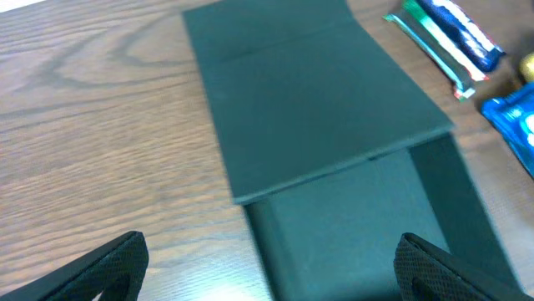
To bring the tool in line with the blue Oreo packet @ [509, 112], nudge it right.
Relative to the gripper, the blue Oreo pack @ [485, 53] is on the right.
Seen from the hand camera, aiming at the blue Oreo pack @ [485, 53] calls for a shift up.
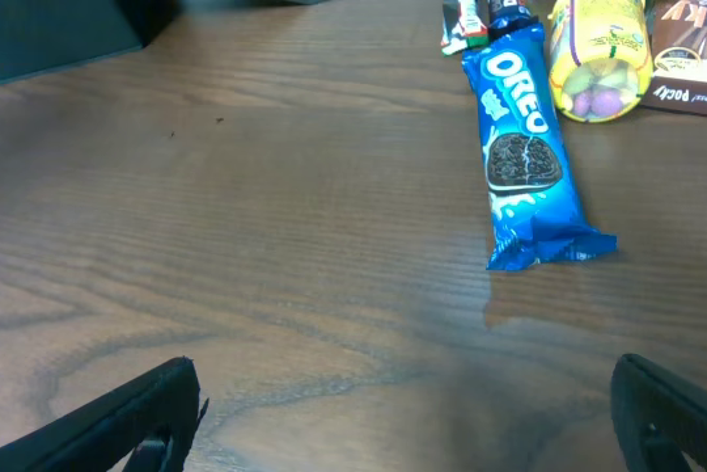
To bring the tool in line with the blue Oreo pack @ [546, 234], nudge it right.
